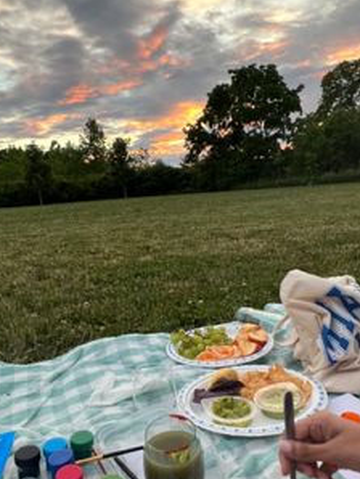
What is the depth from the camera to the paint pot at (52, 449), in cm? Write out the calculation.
Opposite edges: (41, 454), (66, 439)
Physical size parallel to the image plane: about 3.9 cm
Size in pixels = sqrt((66 - 41)^2 + (454 - 439)^2) = 29 px
Focal length: about 540 px
Depth = focal length * physical size / size in pixels = 540 * 3.9 / 29 = 72.6 cm
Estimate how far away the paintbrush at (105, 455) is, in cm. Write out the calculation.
Opposite edges: (75, 462), (144, 447)
Physical size parallel to the image plane: about 9.7 cm
Size in pixels = sqrt((144 - 75)^2 + (462 - 447)^2) = 71 px
Depth = focal length * physical size / size in pixels = 540 * 9.7 / 71 = 73.8 cm
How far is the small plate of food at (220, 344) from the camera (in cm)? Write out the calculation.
Opposite edges: (168, 353), (272, 338)
Physical size parallel to the image plane: about 20.9 cm
Size in pixels = sqrt((272 - 168)^2 + (353 - 338)^2) = 105 px
Depth = focal length * physical size / size in pixels = 540 * 20.9 / 105 = 107.5 cm
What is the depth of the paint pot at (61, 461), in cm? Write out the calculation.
Opposite edges: (46, 469), (71, 448)
Physical size parallel to the image plane: about 4.2 cm
Size in pixels = sqrt((71 - 46)^2 + (469 - 448)^2) = 33 px
Depth = focal length * physical size / size in pixels = 540 * 4.2 / 33 = 68.7 cm
